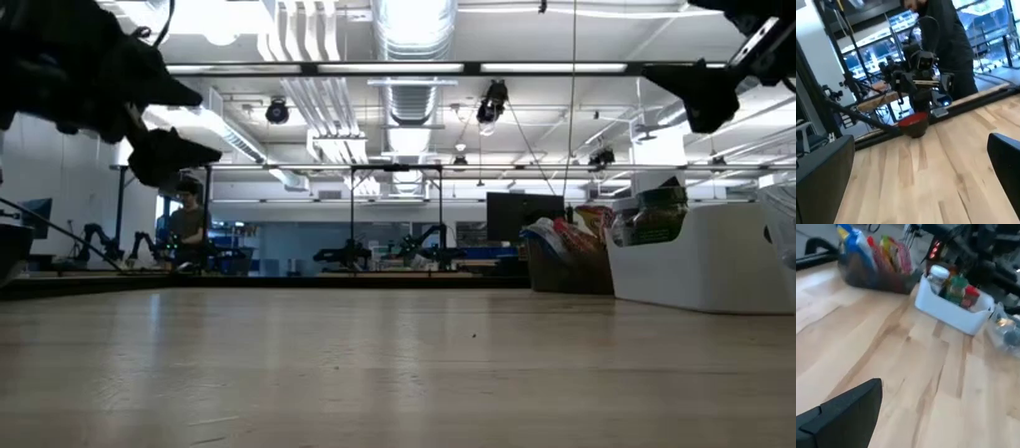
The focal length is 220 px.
As shown by the wrist cam, the gripper reaches the green seasoning can seen at (954, 286) in aim by moving up.
Only counting the approach direction, the green seasoning can seen at (954, 286) is forward of the fingertip plane by 441 millimeters.
